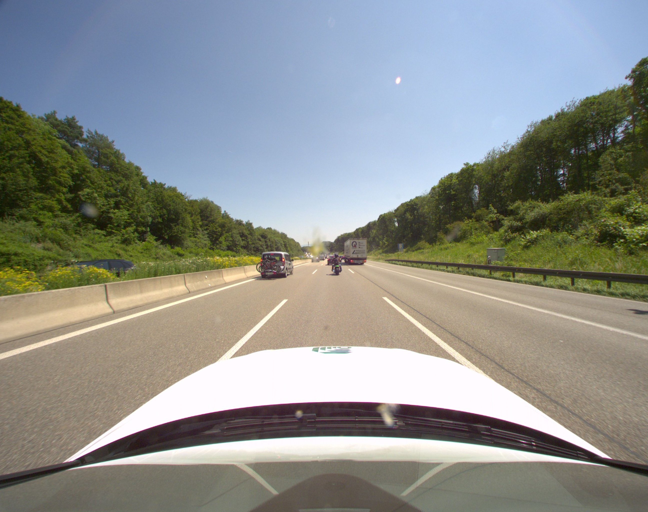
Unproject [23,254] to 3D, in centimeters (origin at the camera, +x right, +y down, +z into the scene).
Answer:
(-2841, 1, 2257)

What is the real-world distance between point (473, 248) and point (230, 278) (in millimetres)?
22960

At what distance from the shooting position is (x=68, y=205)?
31812 mm

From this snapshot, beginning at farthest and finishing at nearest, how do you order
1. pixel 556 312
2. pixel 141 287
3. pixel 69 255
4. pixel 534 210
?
1. pixel 69 255
2. pixel 534 210
3. pixel 141 287
4. pixel 556 312

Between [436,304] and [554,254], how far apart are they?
12821 mm

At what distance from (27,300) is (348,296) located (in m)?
7.93

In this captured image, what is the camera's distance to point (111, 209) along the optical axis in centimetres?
4608

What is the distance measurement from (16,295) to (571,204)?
2691cm

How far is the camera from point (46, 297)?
5247 millimetres

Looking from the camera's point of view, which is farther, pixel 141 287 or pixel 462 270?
pixel 462 270

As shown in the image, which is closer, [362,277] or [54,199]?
[362,277]

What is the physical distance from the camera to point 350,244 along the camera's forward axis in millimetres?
35655

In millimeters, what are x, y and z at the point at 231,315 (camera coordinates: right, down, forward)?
(-2506, 1549, 6246)

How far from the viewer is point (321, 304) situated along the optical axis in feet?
24.4

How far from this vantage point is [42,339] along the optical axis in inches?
182

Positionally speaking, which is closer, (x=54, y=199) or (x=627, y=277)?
(x=627, y=277)

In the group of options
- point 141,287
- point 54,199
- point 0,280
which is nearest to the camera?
point 0,280

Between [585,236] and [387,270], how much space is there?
13.0 metres

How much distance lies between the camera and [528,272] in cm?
1237

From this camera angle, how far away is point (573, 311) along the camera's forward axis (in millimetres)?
6107

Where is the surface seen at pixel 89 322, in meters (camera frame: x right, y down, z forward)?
(-5.68, 1.60, 5.75)

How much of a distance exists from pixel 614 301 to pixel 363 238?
2907 centimetres

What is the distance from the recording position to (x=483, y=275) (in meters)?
15.6
